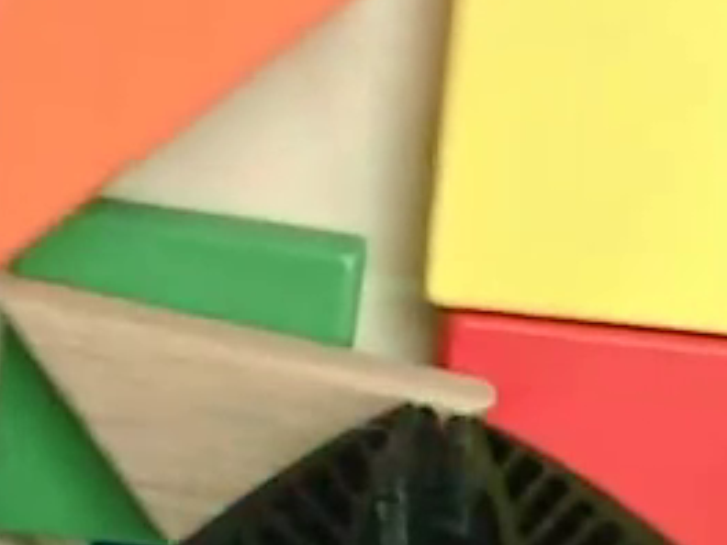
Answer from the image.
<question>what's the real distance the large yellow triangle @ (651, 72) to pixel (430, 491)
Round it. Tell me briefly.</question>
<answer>Looks like 5 centimeters.</answer>
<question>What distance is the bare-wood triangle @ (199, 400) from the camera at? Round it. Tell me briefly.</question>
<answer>It's roughly 12 centimeters from the lens.</answer>
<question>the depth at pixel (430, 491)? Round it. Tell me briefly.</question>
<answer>The depth is 11 centimeters.</answer>
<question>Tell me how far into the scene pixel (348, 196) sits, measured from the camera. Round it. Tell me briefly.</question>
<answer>Around 13 centimeters.</answer>
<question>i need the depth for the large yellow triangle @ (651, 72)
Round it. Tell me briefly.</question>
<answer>The depth is 12 centimeters.</answer>
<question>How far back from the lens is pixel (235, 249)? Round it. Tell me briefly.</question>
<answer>About 13 centimeters.</answer>
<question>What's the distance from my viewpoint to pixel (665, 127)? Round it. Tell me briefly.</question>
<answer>Somewhere near 12 centimeters.</answer>
